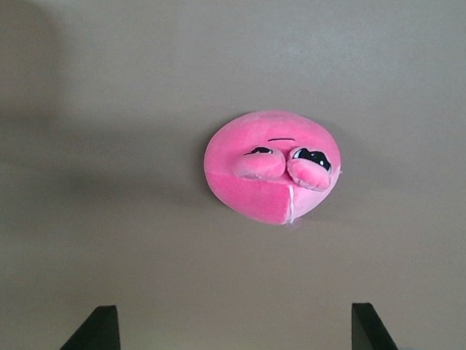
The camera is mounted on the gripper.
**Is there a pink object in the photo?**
Yes, there is.

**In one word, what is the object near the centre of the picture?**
Plush

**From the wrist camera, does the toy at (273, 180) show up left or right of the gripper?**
right

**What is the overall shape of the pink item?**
It is a rounded, roughly oval shape.

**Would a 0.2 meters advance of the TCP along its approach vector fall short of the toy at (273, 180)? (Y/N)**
Y

